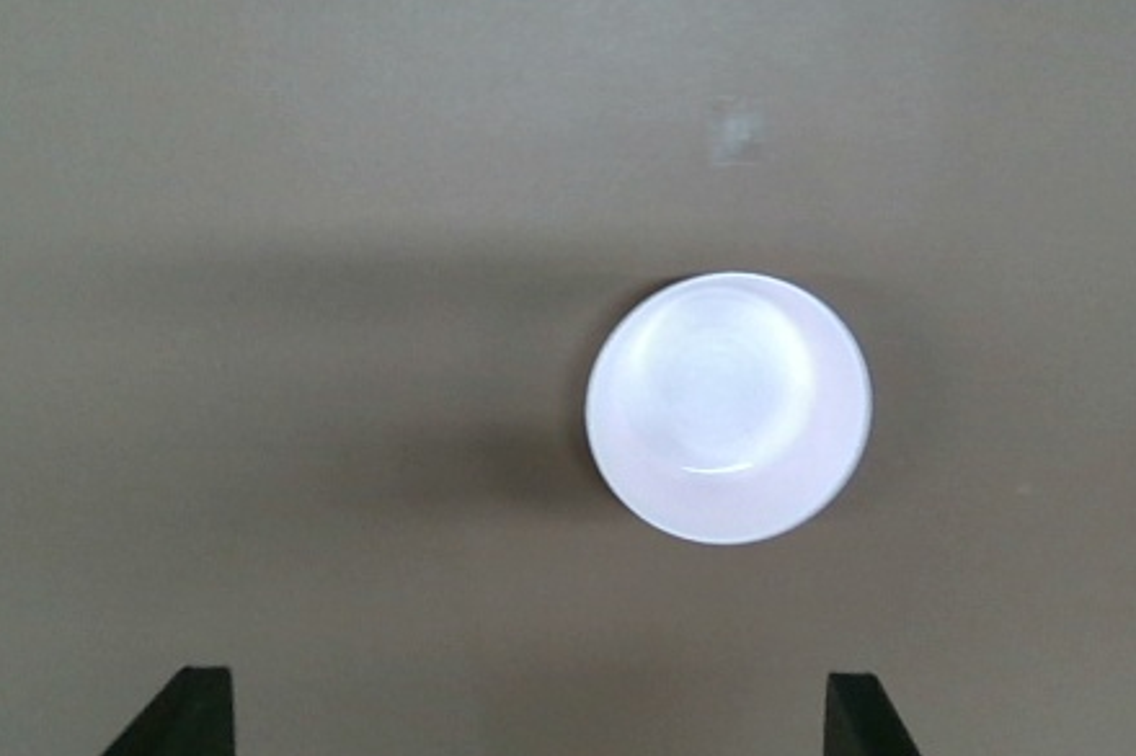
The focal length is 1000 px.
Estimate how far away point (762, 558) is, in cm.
48.7
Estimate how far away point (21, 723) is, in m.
0.489
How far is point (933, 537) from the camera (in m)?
0.489
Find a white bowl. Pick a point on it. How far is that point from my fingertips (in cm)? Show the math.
Where the fingertips would meet: pixel (533, 691), depth ≈ 16.4 cm
White bowl: pixel (729, 385), depth ≈ 46.6 cm
Forward = object depth - fingertip depth = 46.6 - 16.4 = 30.2 cm
Right of the fingertips ≈ 7.2 cm
Down from the fingertips ≈ -2.8 cm
Distance = √(forward² + right² + down²) = √(30.2² + 7.2² + (-2.8)²) = 31.2 cm
